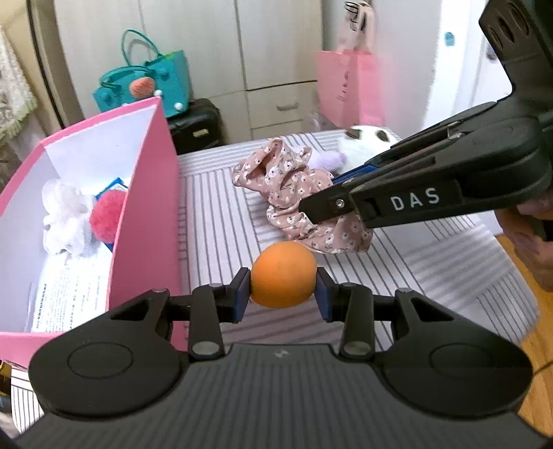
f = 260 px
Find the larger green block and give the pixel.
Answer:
The camera can't see the larger green block from here.
Please estimate how far the surface at (260, 131) lies from the surface at (242, 16). Give it in metres.
Answer:
0.525 metres or so.
Which is closer: the surface at (426, 38), the red pompom seen at (107, 219)?
Answer:
It looks like the red pompom seen at (107, 219) is nearer.
